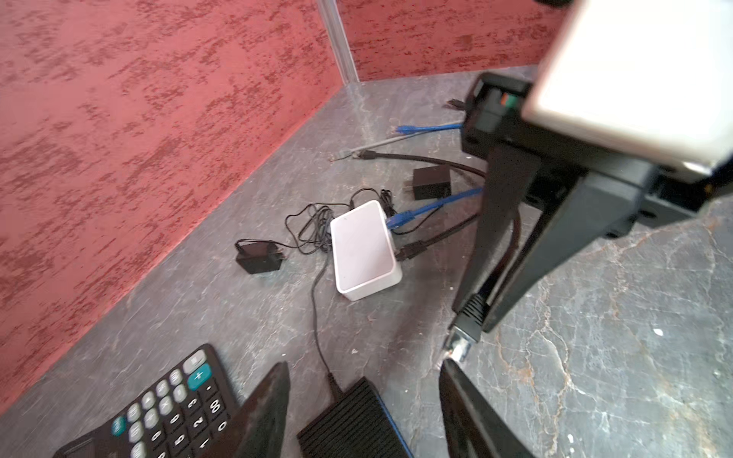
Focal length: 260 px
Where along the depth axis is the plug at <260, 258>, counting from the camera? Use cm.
Estimated at 34.1 centimetres.
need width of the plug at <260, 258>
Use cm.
That'd be about 4.1 centimetres.
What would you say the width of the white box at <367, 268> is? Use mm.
Best guess: 72 millimetres.
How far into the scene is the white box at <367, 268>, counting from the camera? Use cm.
The depth is 28.0 centimetres.
